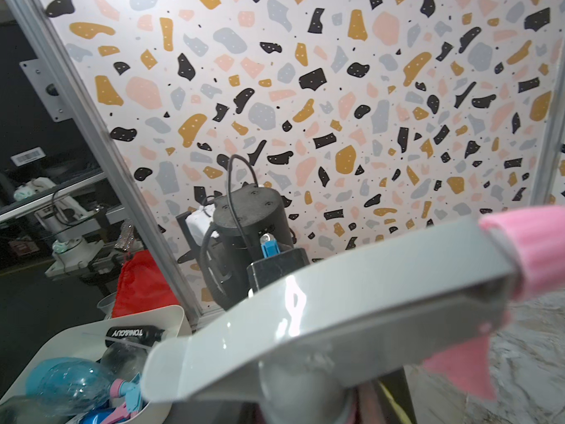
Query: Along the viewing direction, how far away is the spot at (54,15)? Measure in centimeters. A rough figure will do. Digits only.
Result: 50
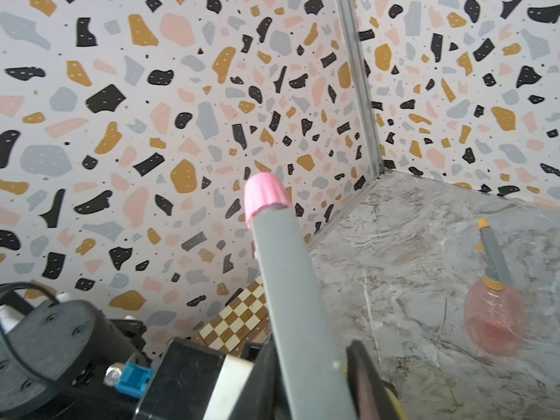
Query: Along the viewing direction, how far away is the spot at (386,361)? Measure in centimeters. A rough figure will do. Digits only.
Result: 51
